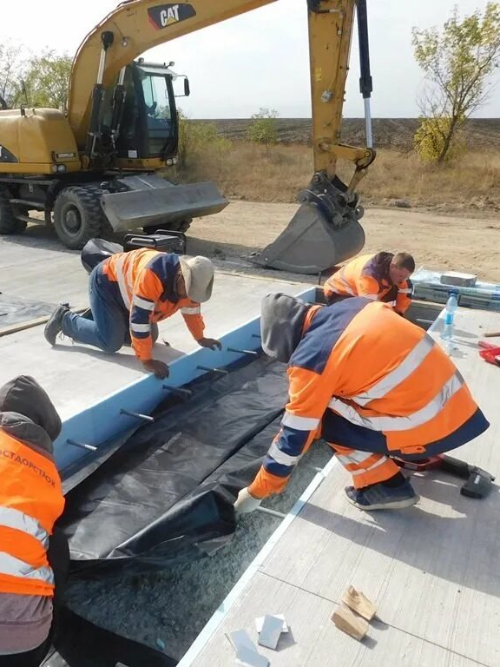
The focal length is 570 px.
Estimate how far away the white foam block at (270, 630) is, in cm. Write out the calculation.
Endpoints: (272, 615), (272, 649)
Actual size ~ 10.6 cm
Apparent size = 649 - 615 = 34 px
Depth = focal length * actual size / apparent size = 570 * 10.6 / 34 = 177.7 cm
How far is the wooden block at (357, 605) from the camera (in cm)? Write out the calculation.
Endpoints: (344, 592), (376, 616)
Actual size ~ 12.8 cm
Apparent size = sqrt((376 - 344)**2 + (616 - 592)**2) = 40 px
Depth = focal length * actual size / apparent size = 570 * 12.8 / 40 = 182.4 cm
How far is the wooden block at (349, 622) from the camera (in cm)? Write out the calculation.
Endpoints: (333, 611), (366, 635)
Actual size ~ 12.7 cm
Apparent size = sqrt((366 - 333)**2 + (635 - 611)**2) = 41 px
Depth = focal length * actual size / apparent size = 570 * 12.7 / 41 = 176.6 cm
